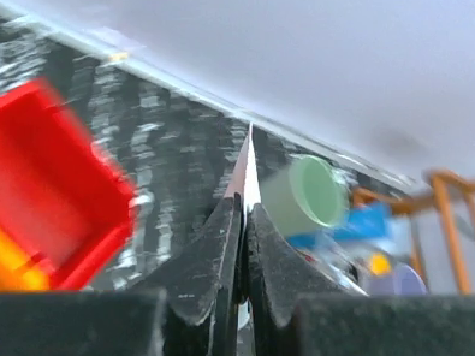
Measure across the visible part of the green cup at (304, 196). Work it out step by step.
Actual span: about 8.1 cm
Edges: (287, 166), (322, 228)
Apparent span = sqrt((322 - 287)^2 + (228 - 166)^2) = 71 px
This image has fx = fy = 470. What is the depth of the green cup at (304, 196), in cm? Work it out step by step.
Depth = focal length * actual span / apparent span = 470 * 8.1 / 71 = 53.6 cm
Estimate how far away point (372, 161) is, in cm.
99.5
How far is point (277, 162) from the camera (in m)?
0.772
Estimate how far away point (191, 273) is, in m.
0.086
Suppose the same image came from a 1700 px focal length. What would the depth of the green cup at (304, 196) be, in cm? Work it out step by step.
Depth = focal length * actual span / apparent span = 1700 * 8.1 / 71 = 193.9 cm
